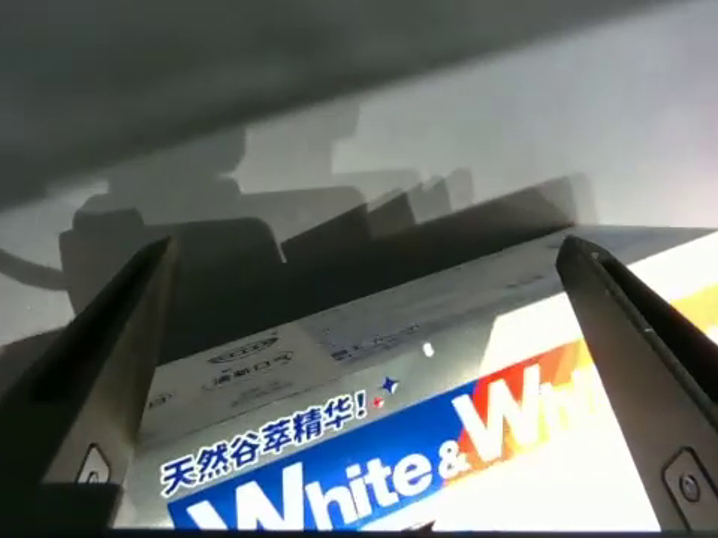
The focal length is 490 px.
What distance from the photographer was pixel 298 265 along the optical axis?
0.541 ft

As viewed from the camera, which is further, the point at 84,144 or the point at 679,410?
the point at 84,144

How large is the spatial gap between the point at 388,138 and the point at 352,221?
0.03m

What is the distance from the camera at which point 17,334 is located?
14.0 centimetres

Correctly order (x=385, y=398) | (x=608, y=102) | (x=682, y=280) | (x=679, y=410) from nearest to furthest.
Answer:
1. (x=679, y=410)
2. (x=385, y=398)
3. (x=682, y=280)
4. (x=608, y=102)

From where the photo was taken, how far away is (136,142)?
0.473 feet

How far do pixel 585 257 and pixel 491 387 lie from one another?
0.04 metres

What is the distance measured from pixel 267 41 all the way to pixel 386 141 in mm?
49

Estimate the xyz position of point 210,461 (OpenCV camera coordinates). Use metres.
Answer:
(-0.033, 0.043, 0.107)

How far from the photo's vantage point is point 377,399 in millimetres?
116

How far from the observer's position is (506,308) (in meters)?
0.13

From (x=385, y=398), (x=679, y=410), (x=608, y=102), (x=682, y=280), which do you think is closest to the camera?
(x=679, y=410)

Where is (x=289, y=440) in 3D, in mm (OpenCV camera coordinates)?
(-16, 39, 111)

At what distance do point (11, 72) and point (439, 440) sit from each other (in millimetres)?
152

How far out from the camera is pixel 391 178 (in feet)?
0.56

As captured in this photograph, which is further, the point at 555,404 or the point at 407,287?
the point at 407,287

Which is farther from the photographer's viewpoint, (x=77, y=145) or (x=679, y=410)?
(x=77, y=145)

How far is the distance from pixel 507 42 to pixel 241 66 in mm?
92

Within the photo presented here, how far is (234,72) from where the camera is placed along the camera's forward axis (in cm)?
15.1

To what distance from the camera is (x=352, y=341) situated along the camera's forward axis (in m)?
0.13

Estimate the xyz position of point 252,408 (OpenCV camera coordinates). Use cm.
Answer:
(-2.4, 3.1, 10.9)

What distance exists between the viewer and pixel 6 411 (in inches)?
2.83

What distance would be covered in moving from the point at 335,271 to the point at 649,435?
4.03 inches
